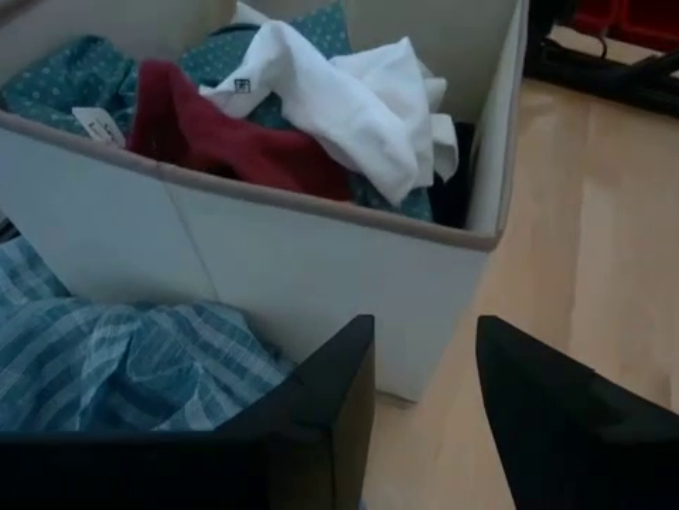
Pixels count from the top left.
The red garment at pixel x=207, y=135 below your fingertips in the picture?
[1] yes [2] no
2
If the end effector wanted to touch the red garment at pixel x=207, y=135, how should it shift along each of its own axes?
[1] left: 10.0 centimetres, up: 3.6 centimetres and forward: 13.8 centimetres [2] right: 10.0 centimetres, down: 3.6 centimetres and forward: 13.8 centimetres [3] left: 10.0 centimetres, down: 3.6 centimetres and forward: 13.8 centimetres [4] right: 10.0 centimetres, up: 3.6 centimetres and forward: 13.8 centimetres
1
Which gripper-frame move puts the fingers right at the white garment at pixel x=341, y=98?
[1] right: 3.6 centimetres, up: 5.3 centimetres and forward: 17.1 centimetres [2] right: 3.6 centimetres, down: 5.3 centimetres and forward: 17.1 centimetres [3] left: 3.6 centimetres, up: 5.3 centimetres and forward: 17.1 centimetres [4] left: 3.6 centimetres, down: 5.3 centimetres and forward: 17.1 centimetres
3
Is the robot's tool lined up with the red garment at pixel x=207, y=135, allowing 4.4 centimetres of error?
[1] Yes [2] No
2
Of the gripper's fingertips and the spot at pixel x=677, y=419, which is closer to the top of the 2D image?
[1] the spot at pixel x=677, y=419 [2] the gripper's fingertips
2
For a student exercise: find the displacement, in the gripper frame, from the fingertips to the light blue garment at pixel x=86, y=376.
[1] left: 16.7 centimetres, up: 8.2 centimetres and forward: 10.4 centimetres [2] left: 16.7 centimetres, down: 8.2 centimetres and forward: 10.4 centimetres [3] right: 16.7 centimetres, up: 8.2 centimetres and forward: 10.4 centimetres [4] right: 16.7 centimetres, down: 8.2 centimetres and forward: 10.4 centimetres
2
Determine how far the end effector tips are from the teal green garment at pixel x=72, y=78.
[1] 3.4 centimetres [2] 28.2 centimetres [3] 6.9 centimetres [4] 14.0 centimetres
2
